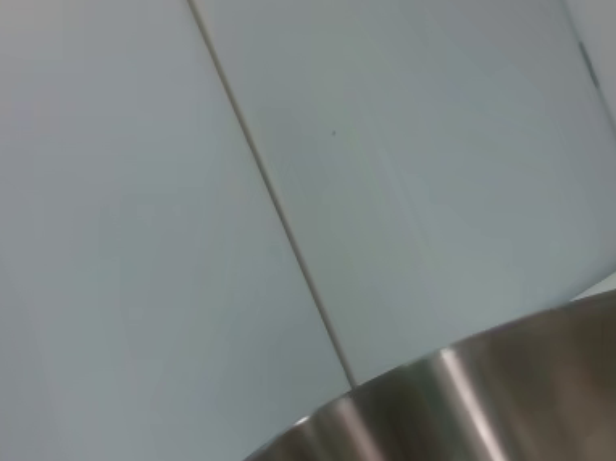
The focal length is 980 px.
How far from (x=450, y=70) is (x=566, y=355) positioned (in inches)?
18.45

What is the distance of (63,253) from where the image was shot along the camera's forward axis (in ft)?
1.99

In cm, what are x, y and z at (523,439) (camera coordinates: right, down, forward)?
(8.6, 8.4, 40.0)

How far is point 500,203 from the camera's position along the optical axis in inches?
33.58

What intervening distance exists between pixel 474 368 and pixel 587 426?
0.05m

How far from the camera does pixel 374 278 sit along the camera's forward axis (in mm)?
758

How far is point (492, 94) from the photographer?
862mm

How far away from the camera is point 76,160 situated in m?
0.62

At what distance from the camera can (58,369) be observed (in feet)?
1.96

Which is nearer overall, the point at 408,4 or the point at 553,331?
the point at 553,331

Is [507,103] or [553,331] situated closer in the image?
[553,331]

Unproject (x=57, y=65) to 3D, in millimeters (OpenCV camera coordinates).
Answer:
(-159, -105, 621)

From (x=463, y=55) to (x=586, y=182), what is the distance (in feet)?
0.58

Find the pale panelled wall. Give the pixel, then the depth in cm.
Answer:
(16,216), 59.3 cm

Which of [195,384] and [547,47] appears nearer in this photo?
[195,384]

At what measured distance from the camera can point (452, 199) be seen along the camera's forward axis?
0.82m

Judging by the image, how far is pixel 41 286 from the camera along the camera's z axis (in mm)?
596

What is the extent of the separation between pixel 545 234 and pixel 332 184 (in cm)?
23.7
